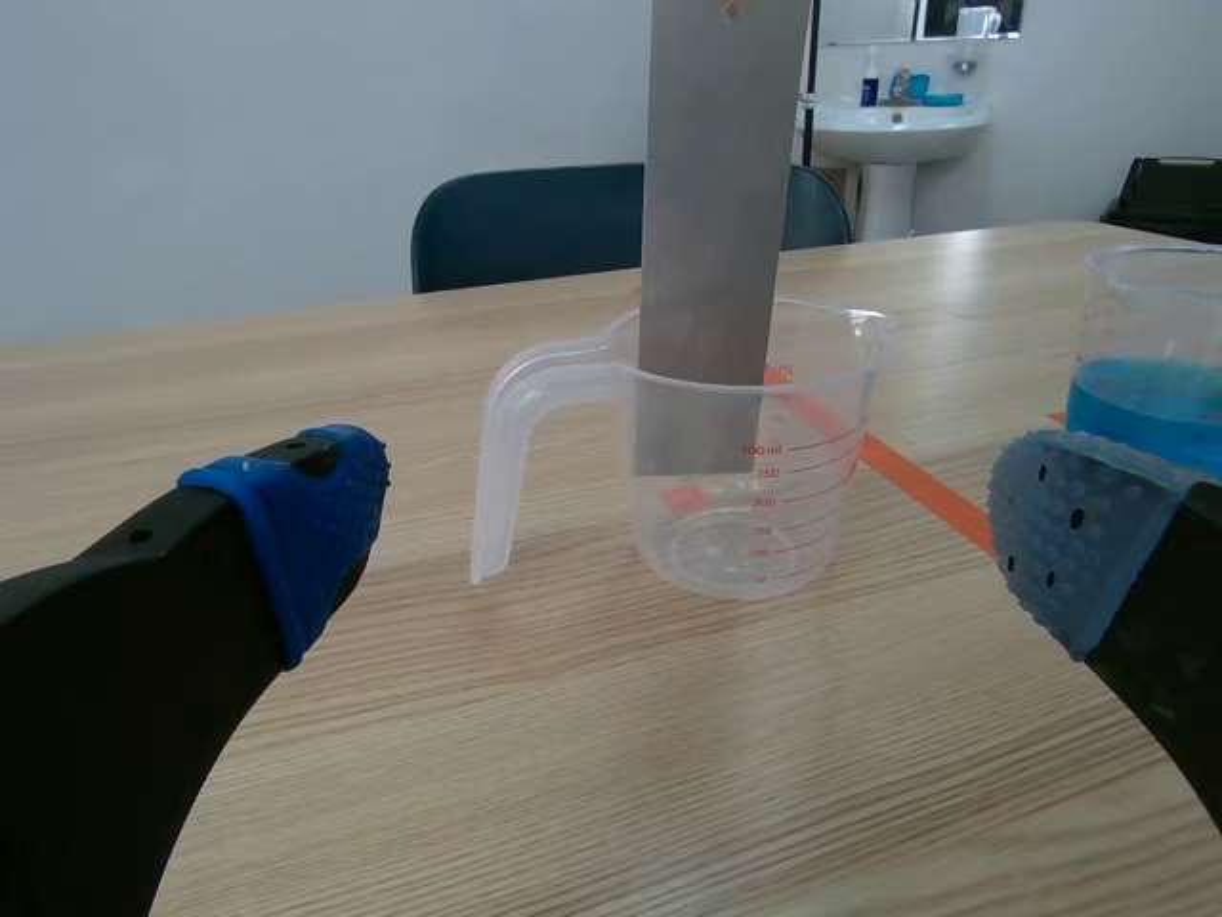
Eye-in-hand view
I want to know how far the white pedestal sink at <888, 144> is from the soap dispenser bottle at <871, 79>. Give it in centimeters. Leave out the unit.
20.3

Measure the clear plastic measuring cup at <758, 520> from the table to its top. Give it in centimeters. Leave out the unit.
8.5

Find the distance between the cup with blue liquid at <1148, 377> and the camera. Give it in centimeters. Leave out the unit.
29.6

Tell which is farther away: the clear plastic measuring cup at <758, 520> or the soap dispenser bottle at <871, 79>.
soap dispenser bottle

